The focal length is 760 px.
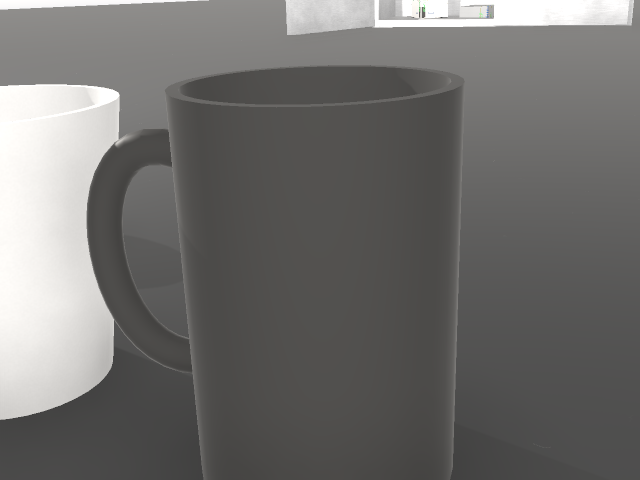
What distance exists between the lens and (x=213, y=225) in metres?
0.162

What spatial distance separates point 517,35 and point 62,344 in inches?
56.18

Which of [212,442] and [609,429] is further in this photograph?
[609,429]

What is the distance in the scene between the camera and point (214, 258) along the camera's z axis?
16.5 centimetres

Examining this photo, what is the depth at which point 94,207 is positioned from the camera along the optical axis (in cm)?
20.9

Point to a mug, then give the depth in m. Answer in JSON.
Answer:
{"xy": [305, 266], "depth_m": 0.156}

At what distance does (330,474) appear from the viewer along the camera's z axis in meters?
0.173

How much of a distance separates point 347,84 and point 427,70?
0.025 meters

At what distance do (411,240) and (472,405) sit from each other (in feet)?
0.306

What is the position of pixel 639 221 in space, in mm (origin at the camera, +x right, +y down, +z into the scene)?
(167, -10, 396)

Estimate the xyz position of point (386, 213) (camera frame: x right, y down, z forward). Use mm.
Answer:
(14, -5, 156)

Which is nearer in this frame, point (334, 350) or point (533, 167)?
point (334, 350)

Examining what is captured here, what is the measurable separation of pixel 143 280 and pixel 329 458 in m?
0.190

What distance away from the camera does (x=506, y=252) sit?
35.9cm

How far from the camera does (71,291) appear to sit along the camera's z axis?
230mm

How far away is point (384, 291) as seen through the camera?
0.529 ft

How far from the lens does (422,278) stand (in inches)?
6.54

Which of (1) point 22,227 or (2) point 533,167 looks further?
(2) point 533,167
